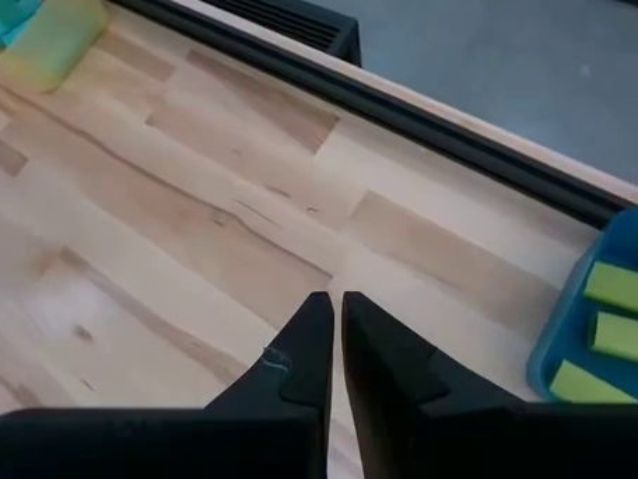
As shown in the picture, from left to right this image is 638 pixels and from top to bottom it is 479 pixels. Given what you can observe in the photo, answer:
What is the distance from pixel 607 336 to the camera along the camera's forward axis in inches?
11.66

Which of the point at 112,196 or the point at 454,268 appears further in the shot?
the point at 112,196

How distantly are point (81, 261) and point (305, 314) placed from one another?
1.182 ft

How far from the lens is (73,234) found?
1.301ft

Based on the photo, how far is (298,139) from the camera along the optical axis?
39.0 centimetres

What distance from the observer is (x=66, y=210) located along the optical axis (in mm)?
405

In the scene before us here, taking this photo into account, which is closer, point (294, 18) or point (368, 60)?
point (294, 18)

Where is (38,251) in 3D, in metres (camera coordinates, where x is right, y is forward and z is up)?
(-0.252, 0.397, -0.011)

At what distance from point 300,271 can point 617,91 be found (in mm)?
1275

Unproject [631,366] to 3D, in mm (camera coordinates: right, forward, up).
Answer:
(203, 302, -83)

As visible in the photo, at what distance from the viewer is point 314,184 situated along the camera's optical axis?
14.81 inches

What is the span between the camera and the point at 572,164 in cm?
34.2

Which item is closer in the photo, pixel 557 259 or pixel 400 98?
pixel 557 259

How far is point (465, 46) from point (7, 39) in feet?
4.035

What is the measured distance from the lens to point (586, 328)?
31.2cm

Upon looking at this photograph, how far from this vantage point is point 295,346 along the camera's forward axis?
7.5 centimetres

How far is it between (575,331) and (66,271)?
15.83 inches
